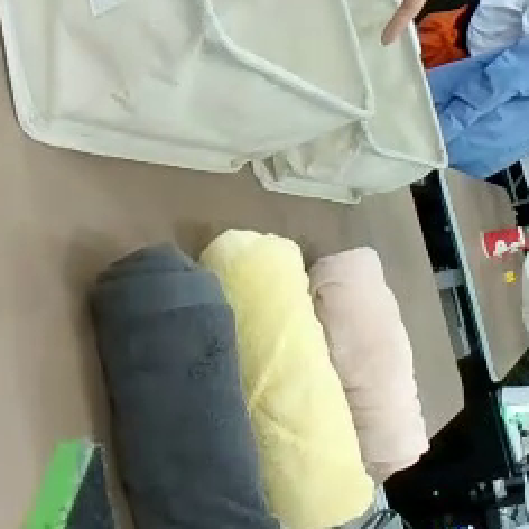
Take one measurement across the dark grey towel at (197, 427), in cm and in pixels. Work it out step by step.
True size ≈ 7.7 cm
Edges: (114, 446), (246, 417)
Size in the image = √((246 - 114)² + (446 - 417)²) = 135 px
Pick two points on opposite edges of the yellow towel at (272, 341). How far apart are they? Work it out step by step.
True size ≈ 21.7 cm
Edges: (239, 232), (330, 526)
Size in the image = √((330 - 239)² + (526 - 232)²) = 308 px
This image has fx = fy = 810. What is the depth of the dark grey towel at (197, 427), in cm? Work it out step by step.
Depth = focal length · true size / size in the image = 810 · 7.7 / 135 = 46.2 cm
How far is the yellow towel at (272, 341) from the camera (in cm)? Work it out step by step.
Depth = focal length · true size / size in the image = 810 · 21.7 / 308 = 57.1 cm
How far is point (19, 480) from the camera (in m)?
0.372
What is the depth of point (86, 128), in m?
0.481
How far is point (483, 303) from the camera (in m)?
2.122
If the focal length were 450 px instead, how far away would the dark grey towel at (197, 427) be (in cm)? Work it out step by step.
Depth = focal length · true size / size in the image = 450 · 7.7 / 135 = 25.7 cm
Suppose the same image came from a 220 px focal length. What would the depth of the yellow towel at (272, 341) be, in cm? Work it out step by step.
Depth = focal length · true size / size in the image = 220 · 21.7 / 308 = 15.5 cm
